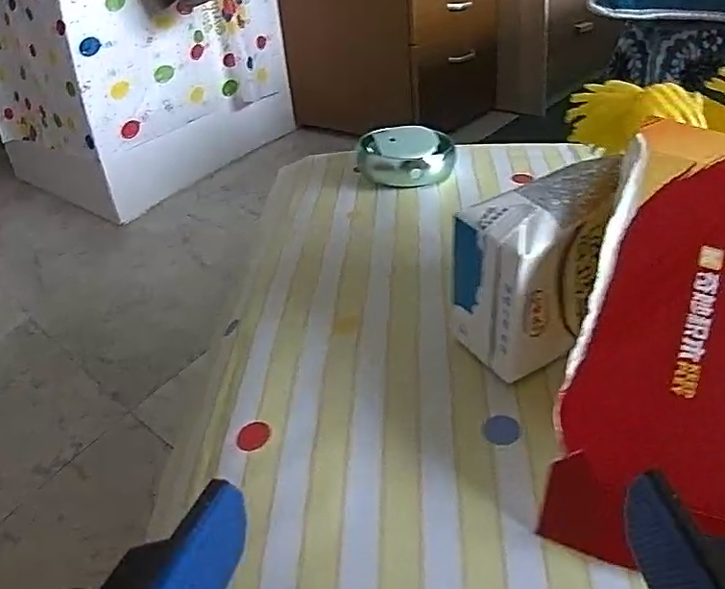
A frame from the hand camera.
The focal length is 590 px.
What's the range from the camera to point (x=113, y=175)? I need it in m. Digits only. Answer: 1.313
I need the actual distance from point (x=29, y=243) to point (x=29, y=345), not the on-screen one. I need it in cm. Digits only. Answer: 48.4
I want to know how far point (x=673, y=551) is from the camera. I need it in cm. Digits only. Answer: 8.2
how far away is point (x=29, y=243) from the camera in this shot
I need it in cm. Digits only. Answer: 140.5
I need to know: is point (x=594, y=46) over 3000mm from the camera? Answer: No.
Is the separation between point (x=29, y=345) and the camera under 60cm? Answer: No.
